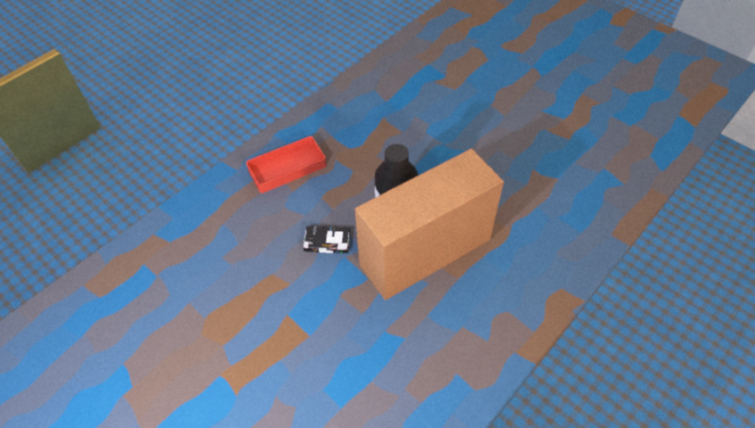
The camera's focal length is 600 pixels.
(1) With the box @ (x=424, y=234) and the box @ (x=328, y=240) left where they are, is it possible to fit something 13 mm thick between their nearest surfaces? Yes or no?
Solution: yes
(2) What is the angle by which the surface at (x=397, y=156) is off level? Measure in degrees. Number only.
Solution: 1
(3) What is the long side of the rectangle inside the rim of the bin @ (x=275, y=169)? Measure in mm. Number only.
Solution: 107
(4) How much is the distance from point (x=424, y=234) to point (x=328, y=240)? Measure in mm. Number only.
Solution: 169
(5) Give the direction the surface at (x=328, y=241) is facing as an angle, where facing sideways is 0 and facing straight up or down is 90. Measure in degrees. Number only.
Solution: 90
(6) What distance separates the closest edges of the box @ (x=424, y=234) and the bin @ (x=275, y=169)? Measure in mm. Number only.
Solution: 179
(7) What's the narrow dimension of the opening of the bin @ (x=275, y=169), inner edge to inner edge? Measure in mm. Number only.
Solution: 51
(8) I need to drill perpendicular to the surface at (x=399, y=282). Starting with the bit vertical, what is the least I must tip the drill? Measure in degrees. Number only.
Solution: 90
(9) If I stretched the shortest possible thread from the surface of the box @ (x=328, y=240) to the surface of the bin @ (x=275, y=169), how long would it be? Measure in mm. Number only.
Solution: 95
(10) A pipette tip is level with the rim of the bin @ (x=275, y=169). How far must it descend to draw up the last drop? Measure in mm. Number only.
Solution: 17
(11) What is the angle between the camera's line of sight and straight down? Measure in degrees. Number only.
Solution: 36
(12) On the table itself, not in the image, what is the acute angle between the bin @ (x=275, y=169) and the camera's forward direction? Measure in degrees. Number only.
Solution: 63
